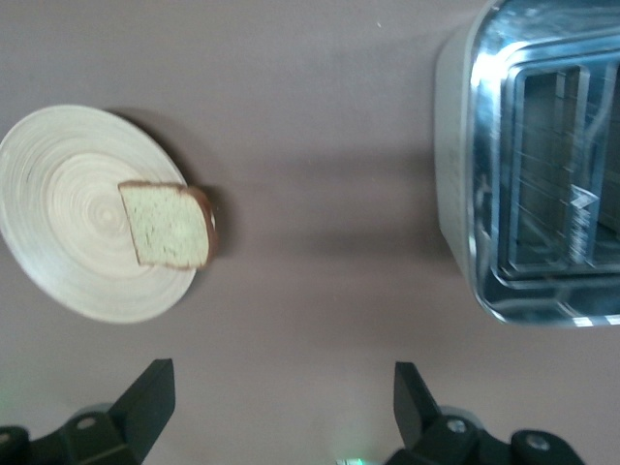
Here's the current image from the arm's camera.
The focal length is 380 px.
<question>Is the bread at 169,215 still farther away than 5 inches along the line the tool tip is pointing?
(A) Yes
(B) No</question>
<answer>A</answer>
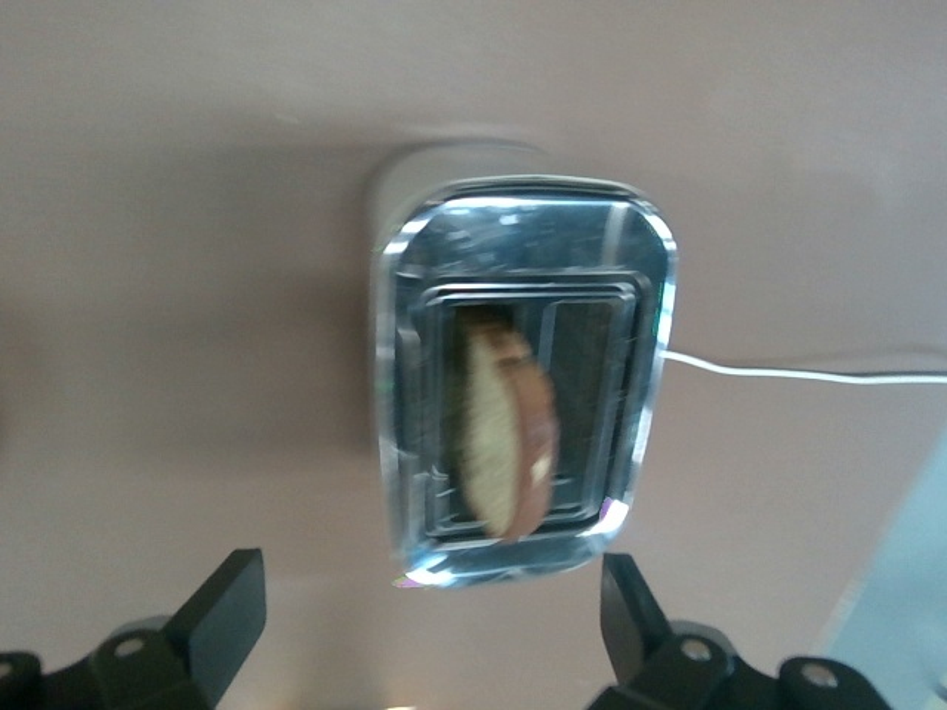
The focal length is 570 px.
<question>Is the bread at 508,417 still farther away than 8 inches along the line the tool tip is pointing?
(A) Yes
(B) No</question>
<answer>B</answer>
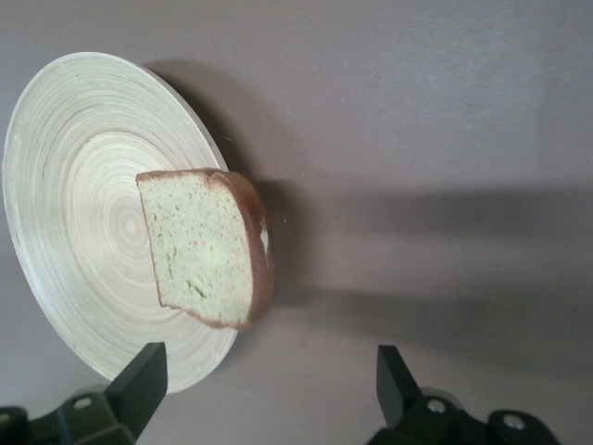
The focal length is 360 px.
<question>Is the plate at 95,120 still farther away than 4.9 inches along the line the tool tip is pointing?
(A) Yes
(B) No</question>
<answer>A</answer>
